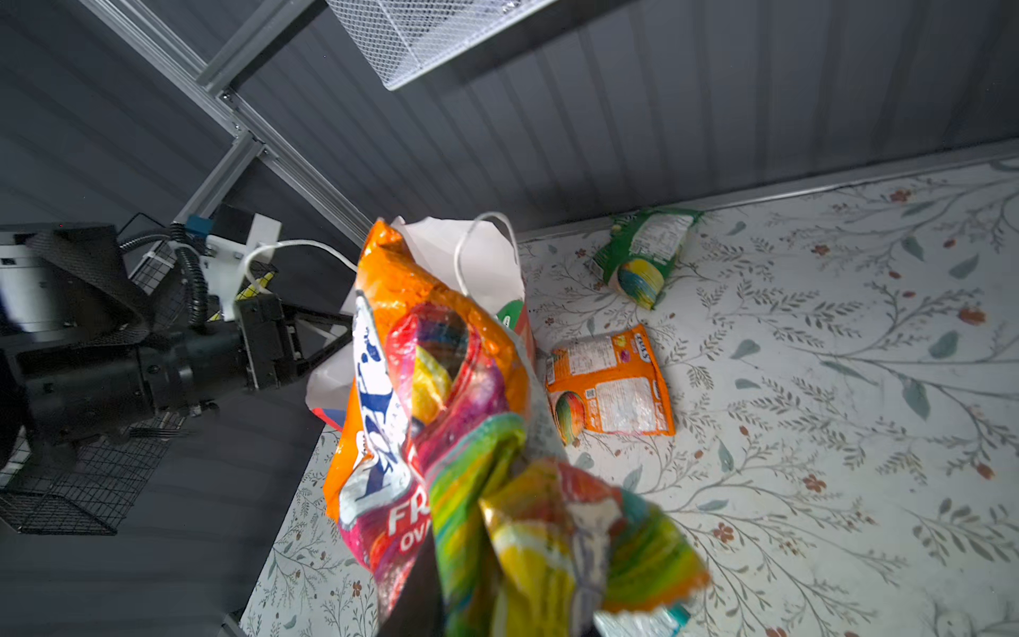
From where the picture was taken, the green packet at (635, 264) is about 49.2 centimetres away.
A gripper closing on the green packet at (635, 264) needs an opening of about 10.3 centimetres.
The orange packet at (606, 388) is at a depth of 43.6 centimetres.
